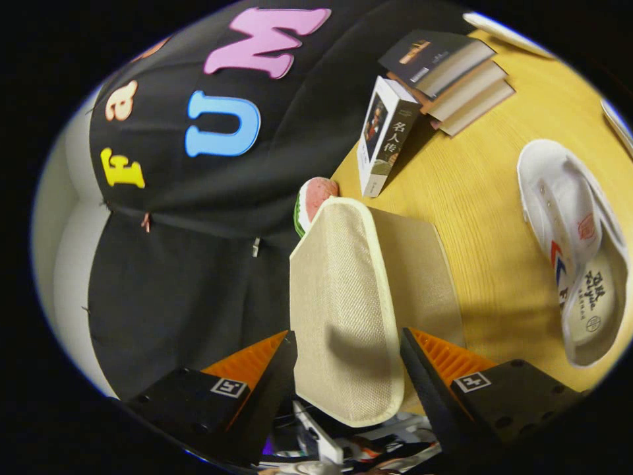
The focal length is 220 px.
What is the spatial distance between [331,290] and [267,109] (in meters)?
0.738

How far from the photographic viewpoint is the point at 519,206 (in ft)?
0.541

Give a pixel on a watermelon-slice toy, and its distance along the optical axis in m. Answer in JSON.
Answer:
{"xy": [313, 200], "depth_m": 0.632}

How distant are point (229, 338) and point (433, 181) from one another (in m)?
1.070

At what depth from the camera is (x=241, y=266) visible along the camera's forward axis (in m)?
1.102

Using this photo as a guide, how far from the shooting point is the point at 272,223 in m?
1.158

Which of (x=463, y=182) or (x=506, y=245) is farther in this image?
(x=463, y=182)

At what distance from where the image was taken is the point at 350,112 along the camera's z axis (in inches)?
24.70

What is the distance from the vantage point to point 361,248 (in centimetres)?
20.1

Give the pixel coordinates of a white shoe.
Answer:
(570,250)

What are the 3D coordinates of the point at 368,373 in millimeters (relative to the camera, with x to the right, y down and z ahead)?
(36, 121, 133)

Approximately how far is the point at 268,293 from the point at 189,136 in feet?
3.016

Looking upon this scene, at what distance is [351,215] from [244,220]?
1011mm

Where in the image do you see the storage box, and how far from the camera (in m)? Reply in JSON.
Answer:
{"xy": [416, 278], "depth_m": 0.218}

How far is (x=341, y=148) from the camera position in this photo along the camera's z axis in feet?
2.528

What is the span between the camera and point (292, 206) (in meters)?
1.072

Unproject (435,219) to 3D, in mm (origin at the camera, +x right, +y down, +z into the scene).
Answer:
(188, -35, 306)

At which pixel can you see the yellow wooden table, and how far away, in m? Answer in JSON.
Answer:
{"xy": [476, 191], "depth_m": 0.232}

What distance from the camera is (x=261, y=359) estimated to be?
0.100m

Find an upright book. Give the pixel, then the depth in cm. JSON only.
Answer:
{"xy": [385, 136], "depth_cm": 30.8}

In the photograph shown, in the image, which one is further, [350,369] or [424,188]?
[424,188]

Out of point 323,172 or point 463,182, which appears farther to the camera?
point 323,172
